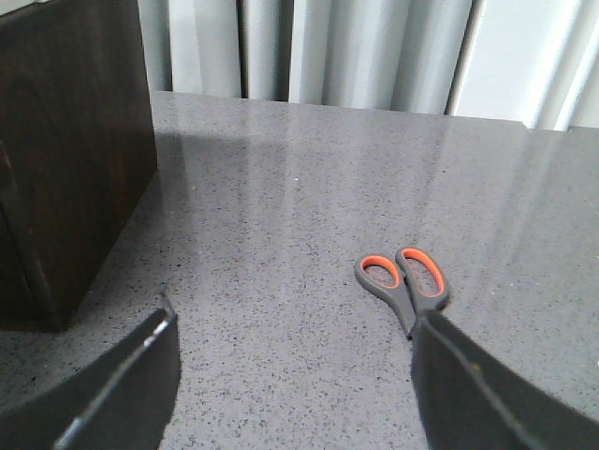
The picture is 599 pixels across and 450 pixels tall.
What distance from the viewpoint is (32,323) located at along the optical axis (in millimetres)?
330

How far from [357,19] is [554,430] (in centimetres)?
68.9

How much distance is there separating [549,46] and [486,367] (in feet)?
2.325

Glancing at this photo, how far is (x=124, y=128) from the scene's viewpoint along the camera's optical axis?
1.385 ft

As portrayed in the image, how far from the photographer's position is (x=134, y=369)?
0.083 meters

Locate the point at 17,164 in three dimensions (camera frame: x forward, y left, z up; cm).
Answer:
(26.2, 16.2, 2.9)

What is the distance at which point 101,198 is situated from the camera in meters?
0.383

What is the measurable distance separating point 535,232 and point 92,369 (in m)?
0.494

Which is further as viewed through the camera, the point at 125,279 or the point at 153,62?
the point at 153,62

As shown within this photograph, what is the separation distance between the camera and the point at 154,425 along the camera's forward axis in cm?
9.4

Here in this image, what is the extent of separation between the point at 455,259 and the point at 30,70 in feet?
1.218

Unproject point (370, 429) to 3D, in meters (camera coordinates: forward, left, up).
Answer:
(0.293, -0.043, -0.136)

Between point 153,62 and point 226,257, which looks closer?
point 226,257

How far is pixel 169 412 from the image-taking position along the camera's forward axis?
0.336ft

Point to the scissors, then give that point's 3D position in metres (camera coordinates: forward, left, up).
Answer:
(402, 276), at (0.401, -0.087, -0.053)

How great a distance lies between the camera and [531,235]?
0.482 metres

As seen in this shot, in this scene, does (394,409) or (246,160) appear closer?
(394,409)

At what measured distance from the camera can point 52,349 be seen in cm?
32.5
